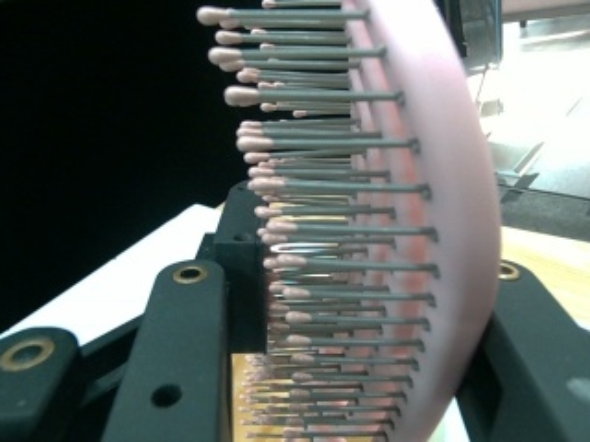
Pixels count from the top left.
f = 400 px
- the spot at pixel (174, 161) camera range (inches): 43.4
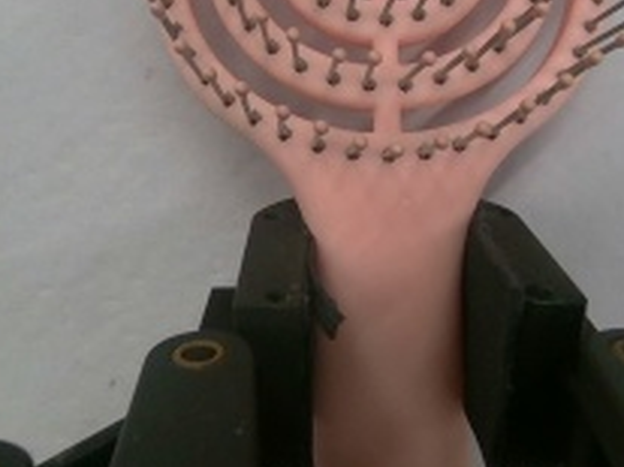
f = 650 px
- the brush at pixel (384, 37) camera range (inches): 3.5
